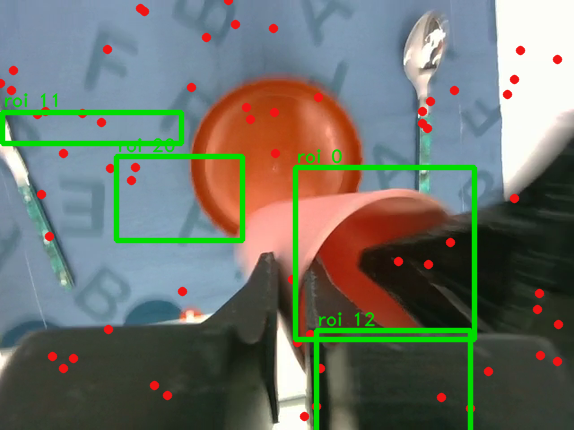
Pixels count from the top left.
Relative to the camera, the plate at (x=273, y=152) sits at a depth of 14.4 inches.
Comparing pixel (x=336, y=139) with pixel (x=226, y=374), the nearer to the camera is pixel (x=226, y=374).
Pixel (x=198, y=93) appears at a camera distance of 13.6 inches.
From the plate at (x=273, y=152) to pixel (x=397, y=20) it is 7.4 inches.
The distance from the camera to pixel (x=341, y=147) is 14.6 inches.
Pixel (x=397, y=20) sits 14.2 inches from the camera.
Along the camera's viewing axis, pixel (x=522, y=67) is 15.4 inches out.
